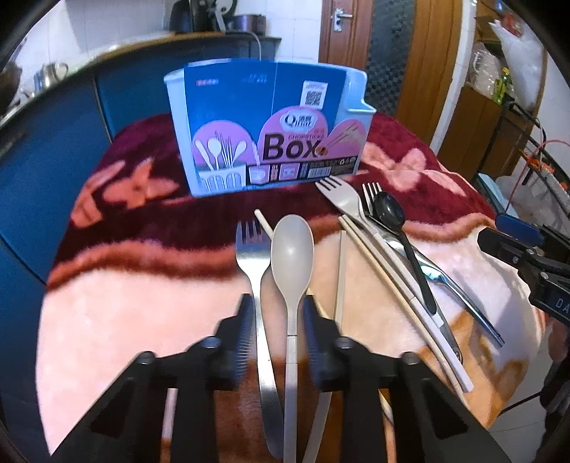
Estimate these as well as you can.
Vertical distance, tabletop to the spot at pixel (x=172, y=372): 2 in.
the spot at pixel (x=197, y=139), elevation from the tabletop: 2 in.
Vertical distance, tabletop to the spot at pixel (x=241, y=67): 4 in.
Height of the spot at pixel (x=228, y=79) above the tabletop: 4 in.
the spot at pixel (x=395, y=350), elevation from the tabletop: 0 in.
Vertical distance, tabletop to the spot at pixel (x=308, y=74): 4 in.
